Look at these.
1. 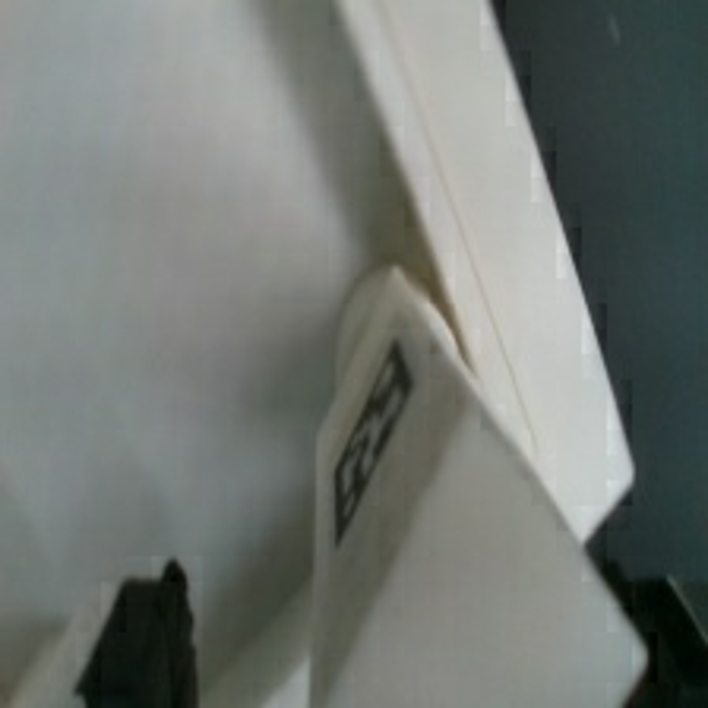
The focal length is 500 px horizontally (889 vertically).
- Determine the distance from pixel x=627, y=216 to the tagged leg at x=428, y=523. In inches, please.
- Approximately 5.0 inches.
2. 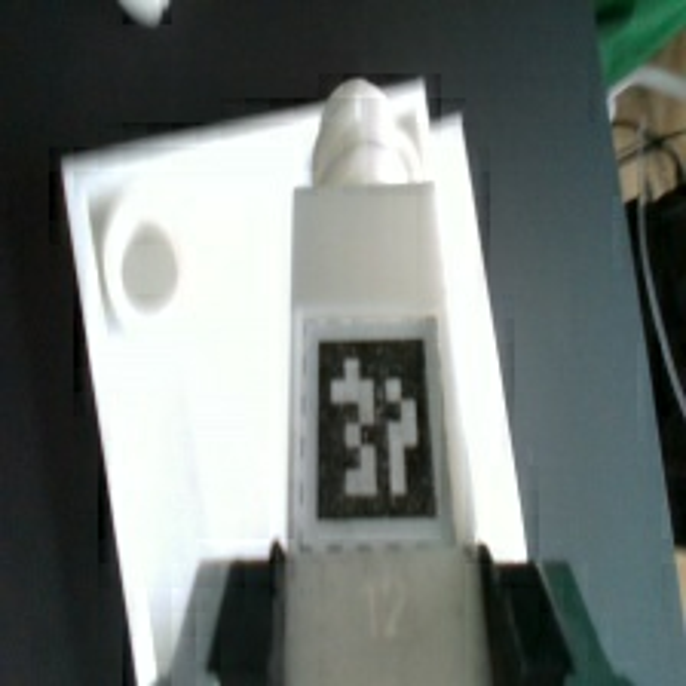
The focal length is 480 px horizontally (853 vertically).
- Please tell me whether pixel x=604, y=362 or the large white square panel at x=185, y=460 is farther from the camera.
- Pixel x=604, y=362.
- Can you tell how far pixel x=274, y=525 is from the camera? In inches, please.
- Approximately 9.0 inches.
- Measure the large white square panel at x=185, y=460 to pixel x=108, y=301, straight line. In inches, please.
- Approximately 2.0 inches.
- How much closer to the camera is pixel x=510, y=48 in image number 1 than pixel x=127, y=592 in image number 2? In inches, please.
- 2.3 inches.
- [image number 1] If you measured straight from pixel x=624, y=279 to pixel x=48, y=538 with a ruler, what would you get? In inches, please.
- Approximately 7.1 inches.
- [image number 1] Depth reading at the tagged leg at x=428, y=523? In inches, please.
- Approximately 2.2 inches.
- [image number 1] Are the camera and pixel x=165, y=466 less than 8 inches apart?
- Yes.
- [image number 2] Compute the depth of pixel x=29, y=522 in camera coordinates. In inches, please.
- Approximately 7.5 inches.
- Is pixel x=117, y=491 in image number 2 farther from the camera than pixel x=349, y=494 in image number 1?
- Yes.
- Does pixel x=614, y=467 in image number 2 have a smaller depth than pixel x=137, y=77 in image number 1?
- No.
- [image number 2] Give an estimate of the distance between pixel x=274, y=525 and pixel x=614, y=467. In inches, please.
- Approximately 9.1 inches.
